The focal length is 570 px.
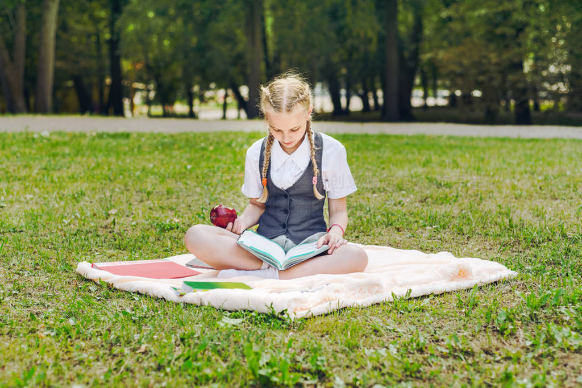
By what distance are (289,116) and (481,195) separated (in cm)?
352

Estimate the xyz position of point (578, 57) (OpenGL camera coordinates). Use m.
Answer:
(9.51, 4.51, -18.94)

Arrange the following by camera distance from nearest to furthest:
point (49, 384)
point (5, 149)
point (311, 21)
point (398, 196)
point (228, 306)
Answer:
point (49, 384) < point (228, 306) < point (398, 196) < point (5, 149) < point (311, 21)

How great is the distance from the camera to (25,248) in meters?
4.35

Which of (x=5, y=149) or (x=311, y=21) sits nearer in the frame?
(x=5, y=149)

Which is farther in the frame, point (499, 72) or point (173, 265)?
point (499, 72)

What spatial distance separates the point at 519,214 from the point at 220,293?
336cm

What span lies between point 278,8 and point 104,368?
23624 millimetres

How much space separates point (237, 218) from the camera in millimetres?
3904

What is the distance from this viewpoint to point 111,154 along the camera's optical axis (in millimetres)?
8922

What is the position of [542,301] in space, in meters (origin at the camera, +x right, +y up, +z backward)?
(1.38, -0.59, -3.14)

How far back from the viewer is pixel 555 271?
377 centimetres

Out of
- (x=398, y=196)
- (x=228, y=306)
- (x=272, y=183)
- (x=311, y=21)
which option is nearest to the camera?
(x=228, y=306)

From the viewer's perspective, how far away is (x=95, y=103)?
127 feet

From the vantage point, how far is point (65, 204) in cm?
579

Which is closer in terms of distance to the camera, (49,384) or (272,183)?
(49,384)

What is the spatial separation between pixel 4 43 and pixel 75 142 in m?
17.9

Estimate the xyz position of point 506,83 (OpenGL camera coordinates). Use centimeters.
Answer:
(754, 387, -2000)

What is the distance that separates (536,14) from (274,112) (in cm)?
1777

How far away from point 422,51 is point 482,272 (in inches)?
988

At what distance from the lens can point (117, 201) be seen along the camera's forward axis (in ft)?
19.6

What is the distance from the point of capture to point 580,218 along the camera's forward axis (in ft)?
16.8

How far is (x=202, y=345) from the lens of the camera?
2.67 meters
